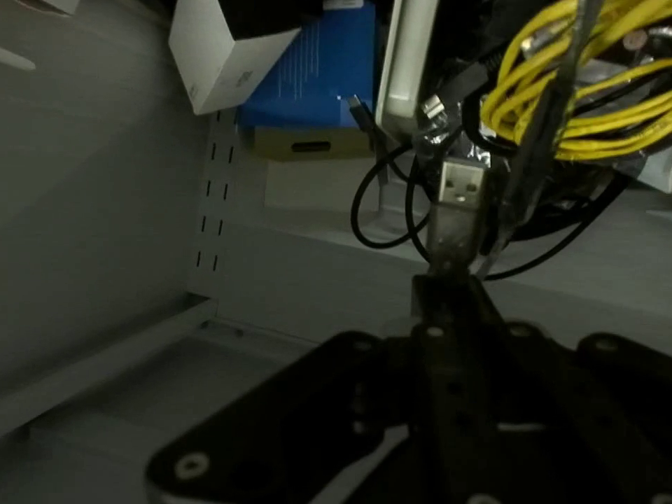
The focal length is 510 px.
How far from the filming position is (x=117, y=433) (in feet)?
1.25

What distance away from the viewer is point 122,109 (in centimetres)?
41.6

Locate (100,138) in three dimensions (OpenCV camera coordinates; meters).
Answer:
(-0.179, -0.086, 0.401)

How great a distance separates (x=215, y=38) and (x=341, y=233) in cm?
23.8

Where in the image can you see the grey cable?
(458,220)

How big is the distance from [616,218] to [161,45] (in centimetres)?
43.7

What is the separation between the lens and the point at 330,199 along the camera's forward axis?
0.51 metres

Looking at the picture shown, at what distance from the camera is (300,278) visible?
0.53 meters

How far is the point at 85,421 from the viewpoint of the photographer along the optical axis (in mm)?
387

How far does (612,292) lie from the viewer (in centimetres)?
48.4

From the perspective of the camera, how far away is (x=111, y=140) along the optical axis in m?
0.41

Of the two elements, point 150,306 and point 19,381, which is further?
point 150,306

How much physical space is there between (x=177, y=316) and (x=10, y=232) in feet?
0.62

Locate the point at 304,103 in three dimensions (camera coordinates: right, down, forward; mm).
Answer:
(-25, -121, 418)

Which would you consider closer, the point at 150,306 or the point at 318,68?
the point at 318,68

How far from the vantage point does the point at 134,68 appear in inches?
16.42

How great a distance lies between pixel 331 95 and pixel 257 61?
0.08 m

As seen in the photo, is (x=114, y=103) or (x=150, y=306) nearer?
(x=114, y=103)
